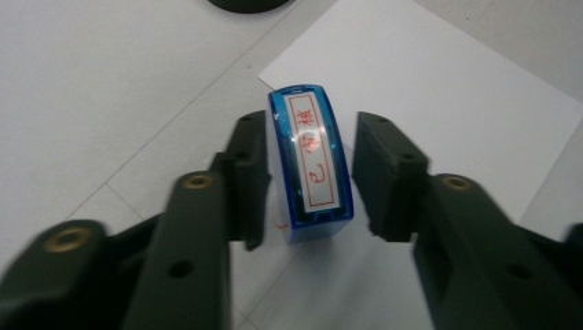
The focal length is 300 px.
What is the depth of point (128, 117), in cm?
15.5
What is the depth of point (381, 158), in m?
0.087
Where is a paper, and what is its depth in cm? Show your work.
Location: (399, 68)
Edges: (308, 30), (547, 175)
Apparent size = √((547 − 308)² + (175 − 30)²) = 280 px
Physical size ≈ 14.8 cm
Depth = focal length × physical size ÷ apparent size = 300 × 14.8 ÷ 280 = 15.9 cm
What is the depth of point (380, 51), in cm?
17.2
